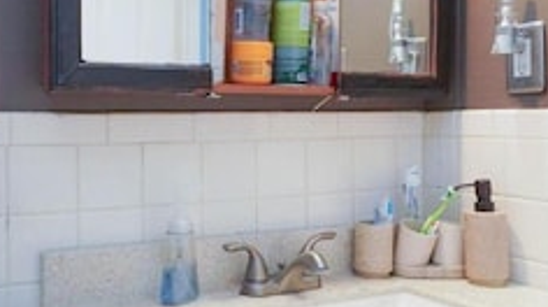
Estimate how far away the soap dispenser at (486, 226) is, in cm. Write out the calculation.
Opposite edges: (486, 178), (486, 286)
Actual size ≈ 20.0 cm
Apparent size = 286 - 178 = 108 px
Focal length ≈ 660 px
Distance = focal length · actual size / apparent size = 660 · 20.0 / 108 = 122.2 cm
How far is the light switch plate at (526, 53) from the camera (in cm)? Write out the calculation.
Opposite edges: (526, 21), (526, 96)
Actual size ≈ 13.9 cm
Apparent size = 96 - 21 = 75 px
Distance = focal length · actual size / apparent size = 660 · 13.9 / 75 = 122.3 cm
